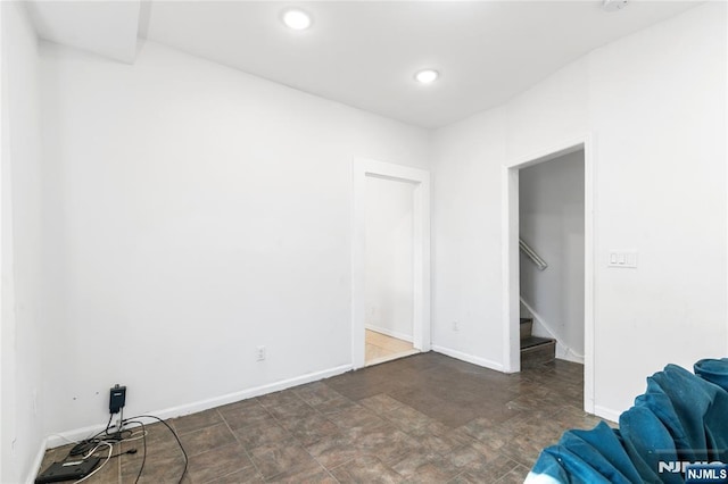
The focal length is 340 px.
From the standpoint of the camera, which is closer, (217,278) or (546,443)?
(546,443)

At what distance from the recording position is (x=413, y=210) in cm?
430

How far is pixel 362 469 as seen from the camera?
189 cm

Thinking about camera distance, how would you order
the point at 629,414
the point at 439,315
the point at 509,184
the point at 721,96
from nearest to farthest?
the point at 629,414 < the point at 721,96 < the point at 509,184 < the point at 439,315

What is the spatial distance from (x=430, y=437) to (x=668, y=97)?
2.70 metres

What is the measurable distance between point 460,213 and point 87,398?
363cm

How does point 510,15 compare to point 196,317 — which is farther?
point 196,317

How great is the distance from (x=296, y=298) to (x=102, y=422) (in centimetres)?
156

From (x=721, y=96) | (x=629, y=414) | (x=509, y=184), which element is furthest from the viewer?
(x=509, y=184)

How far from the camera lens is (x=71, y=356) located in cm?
216

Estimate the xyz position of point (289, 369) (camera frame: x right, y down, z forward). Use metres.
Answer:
(-0.67, 1.16, 3.06)

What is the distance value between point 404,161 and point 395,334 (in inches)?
96.0

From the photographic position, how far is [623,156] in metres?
2.39

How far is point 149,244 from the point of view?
7.93 ft

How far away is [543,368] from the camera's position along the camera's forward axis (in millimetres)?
3531

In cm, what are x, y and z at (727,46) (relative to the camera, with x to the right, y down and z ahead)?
(209, -113, 194)

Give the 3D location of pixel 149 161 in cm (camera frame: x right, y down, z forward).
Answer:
(-154, -58, 243)

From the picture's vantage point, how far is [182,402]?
8.23 feet

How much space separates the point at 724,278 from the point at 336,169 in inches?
115

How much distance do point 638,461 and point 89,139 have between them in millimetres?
3053

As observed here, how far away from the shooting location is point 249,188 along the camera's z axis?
2855 mm

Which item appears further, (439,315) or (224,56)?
(439,315)

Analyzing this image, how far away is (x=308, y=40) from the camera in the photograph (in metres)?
2.46
